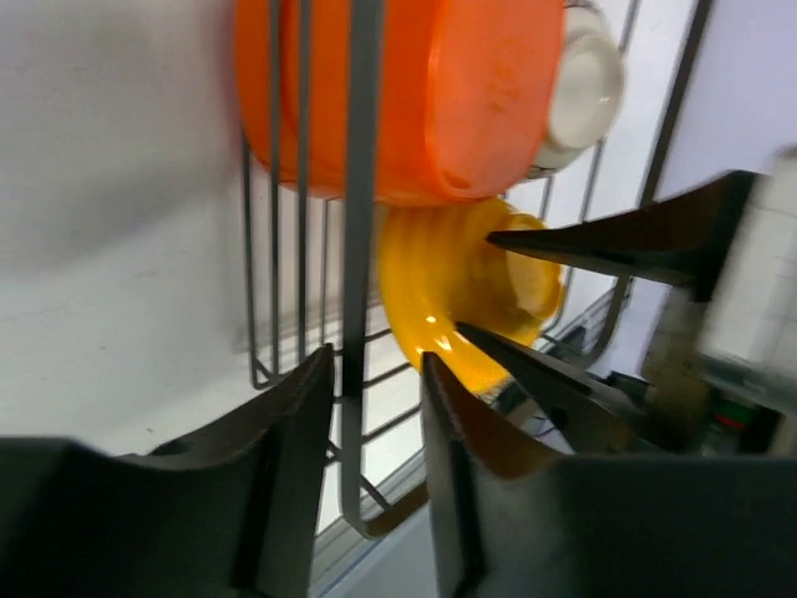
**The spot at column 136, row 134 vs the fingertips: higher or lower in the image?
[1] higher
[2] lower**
[1]

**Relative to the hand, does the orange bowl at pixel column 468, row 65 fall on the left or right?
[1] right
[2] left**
[1]

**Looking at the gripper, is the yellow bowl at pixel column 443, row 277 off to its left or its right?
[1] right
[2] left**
[1]

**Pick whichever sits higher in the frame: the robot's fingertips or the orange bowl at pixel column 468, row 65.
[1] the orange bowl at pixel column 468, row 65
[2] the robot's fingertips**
[1]

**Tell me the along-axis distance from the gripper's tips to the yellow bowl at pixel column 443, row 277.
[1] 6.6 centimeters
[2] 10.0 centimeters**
[1]

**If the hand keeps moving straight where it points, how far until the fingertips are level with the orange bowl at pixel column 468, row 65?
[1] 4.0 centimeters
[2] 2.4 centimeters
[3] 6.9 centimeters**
[3]

